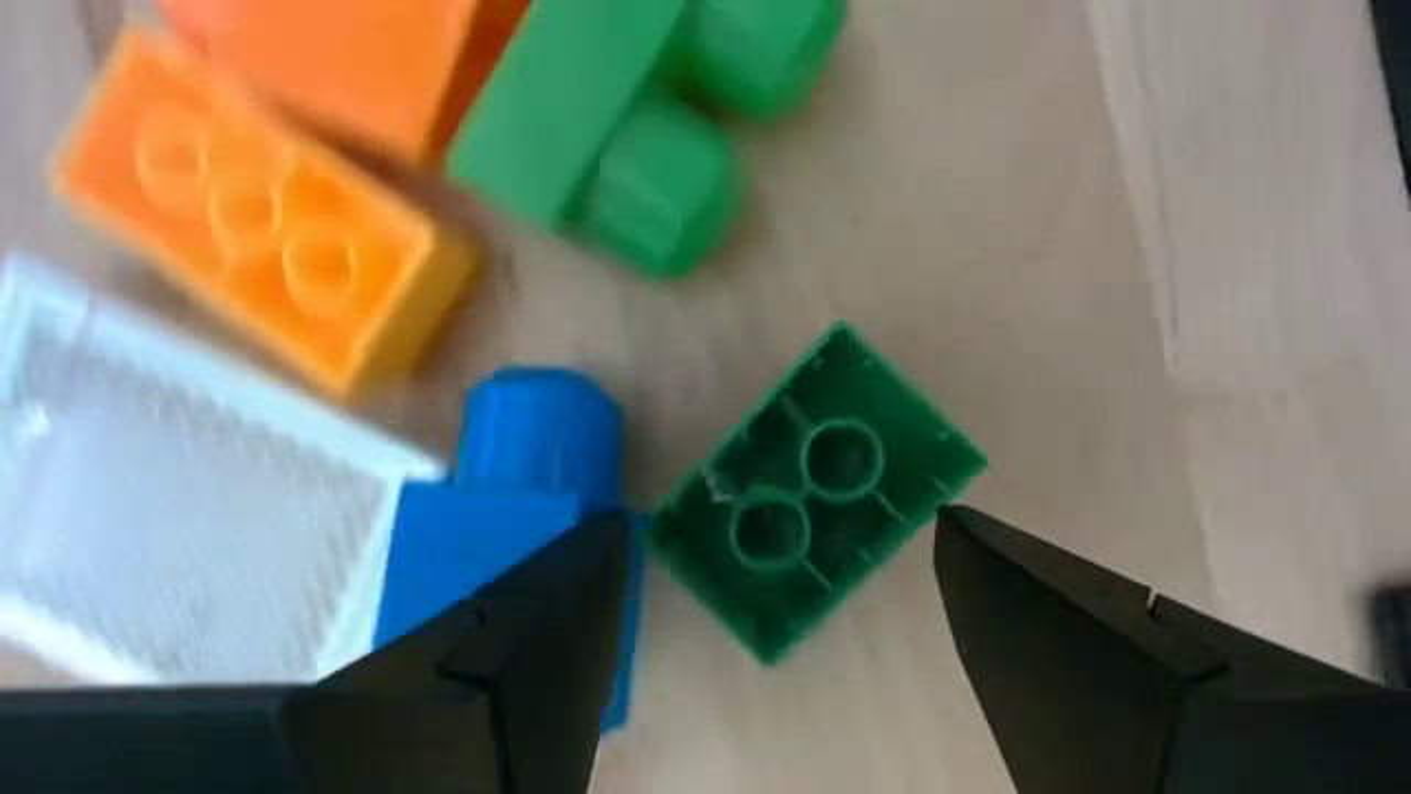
(1) To slide the orange plate brick near (281, 234) away from the centre of the photo, which side of it should you push on, right or left?
Solution: Right
(2) From the camera's view, to catch the orange plate brick near (281, 234) before it topples sideways into the green brick near (585, 151), put the support on its left or right side?
Solution: Right
